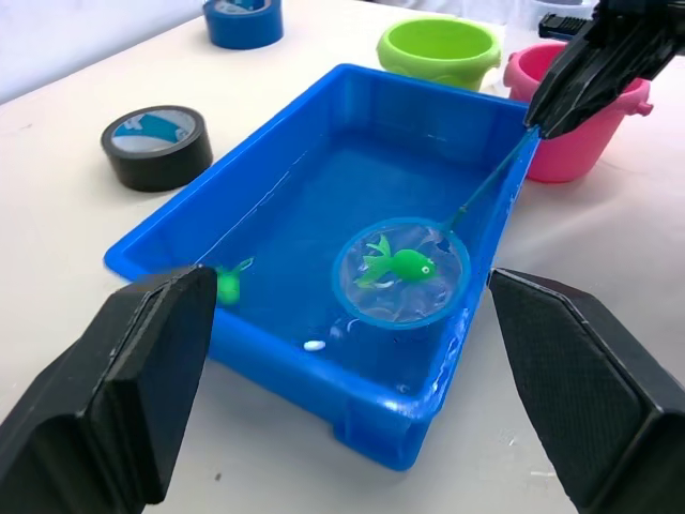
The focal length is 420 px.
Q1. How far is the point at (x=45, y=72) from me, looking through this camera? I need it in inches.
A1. 22.6

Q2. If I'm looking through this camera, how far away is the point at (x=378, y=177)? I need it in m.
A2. 0.372

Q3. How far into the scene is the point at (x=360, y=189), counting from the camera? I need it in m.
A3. 0.360

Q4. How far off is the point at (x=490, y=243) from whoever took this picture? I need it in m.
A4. 0.214

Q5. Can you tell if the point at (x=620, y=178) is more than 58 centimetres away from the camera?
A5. no

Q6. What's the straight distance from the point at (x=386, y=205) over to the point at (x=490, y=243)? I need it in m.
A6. 0.140

